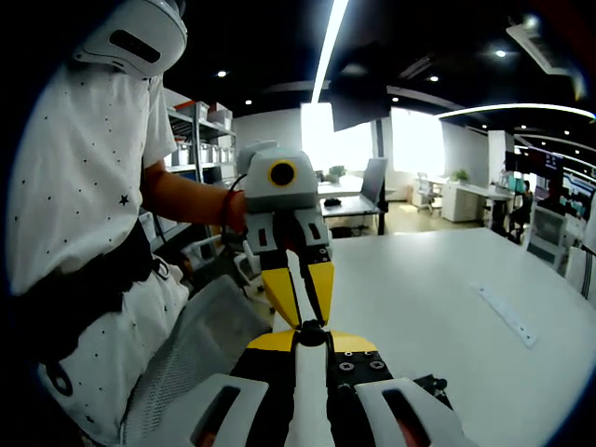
From the viewpoint of this photo, the point at (x=333, y=195) is 227.6 centimeters away.
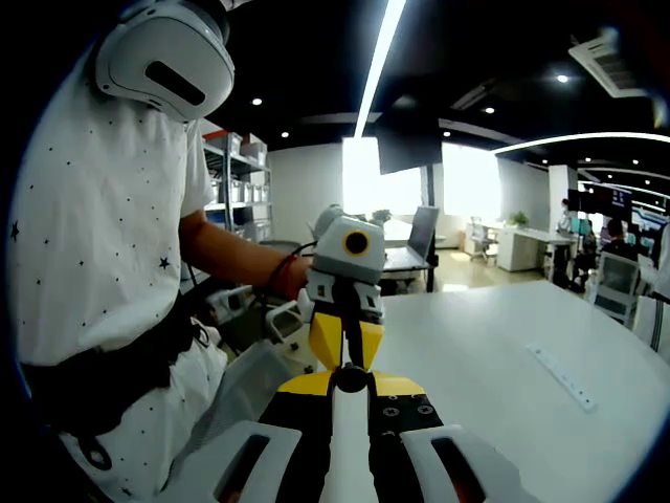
From the viewpoint of this photo, the point at (x=484, y=189) is 427.2 centimeters away.
